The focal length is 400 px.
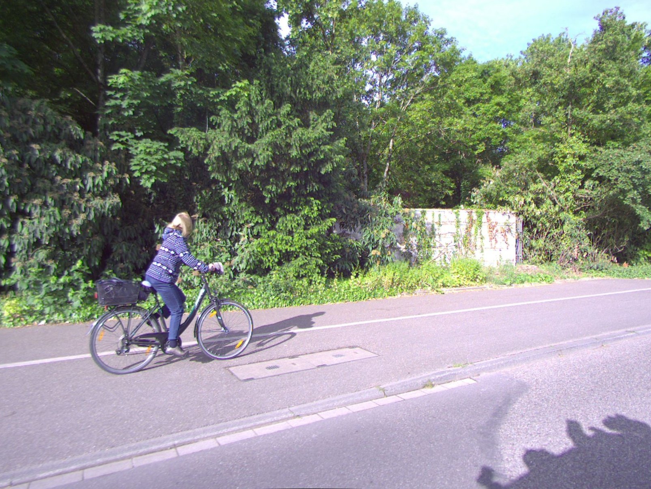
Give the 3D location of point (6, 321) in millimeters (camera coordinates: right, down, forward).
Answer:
(-4906, 1137, 6027)

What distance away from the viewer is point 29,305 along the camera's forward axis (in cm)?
609

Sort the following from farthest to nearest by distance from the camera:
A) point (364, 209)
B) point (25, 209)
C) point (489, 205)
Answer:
1. point (489, 205)
2. point (364, 209)
3. point (25, 209)

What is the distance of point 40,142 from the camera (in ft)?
22.8

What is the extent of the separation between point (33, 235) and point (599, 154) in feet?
56.0

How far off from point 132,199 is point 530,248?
58.3 ft

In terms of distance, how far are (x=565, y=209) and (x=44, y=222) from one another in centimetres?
1978

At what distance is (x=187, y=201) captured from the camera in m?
10.3

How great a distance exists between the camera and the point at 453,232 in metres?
18.4

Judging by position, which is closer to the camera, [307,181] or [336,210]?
[307,181]

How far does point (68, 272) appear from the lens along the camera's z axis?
264 inches

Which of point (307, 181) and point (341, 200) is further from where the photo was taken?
point (341, 200)

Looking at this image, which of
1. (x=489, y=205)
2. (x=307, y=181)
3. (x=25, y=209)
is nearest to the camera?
(x=25, y=209)

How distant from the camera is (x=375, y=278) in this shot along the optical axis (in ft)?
33.1

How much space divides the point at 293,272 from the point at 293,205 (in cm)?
143

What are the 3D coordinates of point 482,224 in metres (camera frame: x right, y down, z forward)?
(7.32, -0.90, 18.92)

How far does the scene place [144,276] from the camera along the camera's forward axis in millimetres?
4432

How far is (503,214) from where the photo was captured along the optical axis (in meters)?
19.0

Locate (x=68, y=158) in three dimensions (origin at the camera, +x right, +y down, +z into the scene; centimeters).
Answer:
(-457, -147, 701)

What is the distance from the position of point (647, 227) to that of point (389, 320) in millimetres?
18615

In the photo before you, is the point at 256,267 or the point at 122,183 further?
the point at 256,267

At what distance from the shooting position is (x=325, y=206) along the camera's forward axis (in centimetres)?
959

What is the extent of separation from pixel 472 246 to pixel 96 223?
51.9 ft
